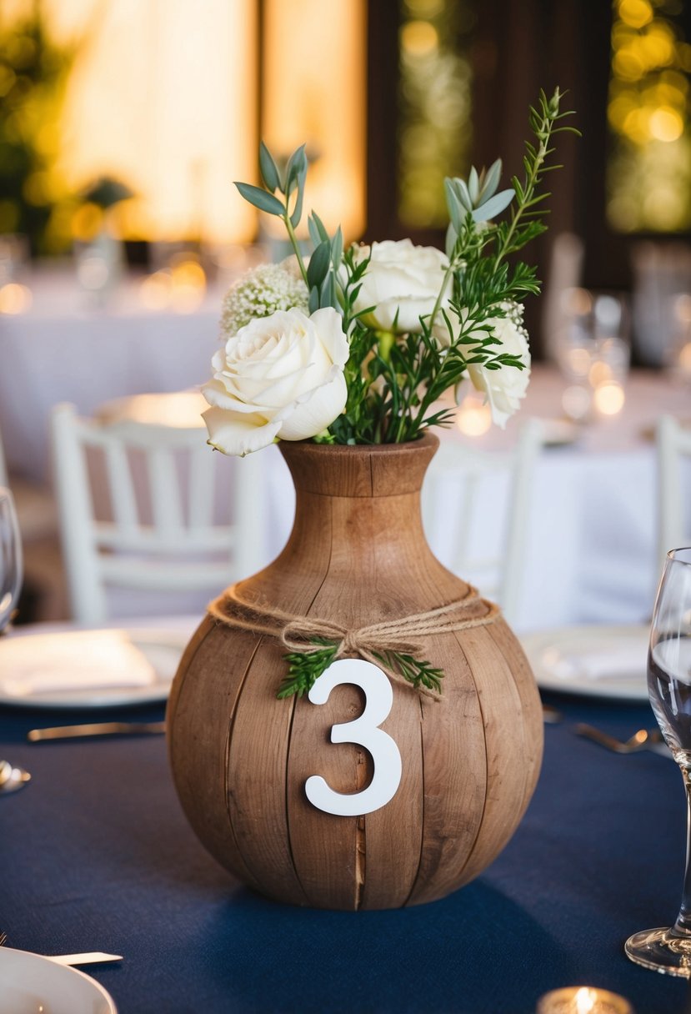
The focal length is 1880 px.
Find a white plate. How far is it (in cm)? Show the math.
Location: (591, 660)
Edges: (526, 654), (645, 665)
Apparent size = √((645 − 526)² + (665 − 654)²) = 120 px
Real size ≈ 9.4 cm
Depth = focal length × real size / apparent size = 1880 × 9.4 / 120 = 147.3 cm
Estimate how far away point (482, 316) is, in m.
1.009
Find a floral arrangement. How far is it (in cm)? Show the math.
Location: (381, 313)
Edges: (205, 420), (576, 131)
Apparent size = √((576 − 205)² + (420 − 131)²) = 470 px
Real size ≈ 25.7 cm
Depth = focal length × real size / apparent size = 1880 × 25.7 / 470 = 102.8 cm
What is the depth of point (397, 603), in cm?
103.1
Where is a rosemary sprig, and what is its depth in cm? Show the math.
Location: (327, 654)
Edges: (289, 666), (443, 672)
Apparent size = √((443 − 289)² + (672 − 666)²) = 154 px
Real size ≈ 8.2 cm
Depth = focal length × real size / apparent size = 1880 × 8.2 / 154 = 100.1 cm
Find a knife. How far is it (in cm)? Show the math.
Location: (94, 730)
Edges: (27, 735), (164, 725)
Apparent size = √((164 − 27)² + (735 − 725)²) = 137 px
Real size ≈ 9.7 cm
Depth = focal length × real size / apparent size = 1880 × 9.7 / 137 = 133.1 cm
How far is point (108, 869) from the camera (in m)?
1.096
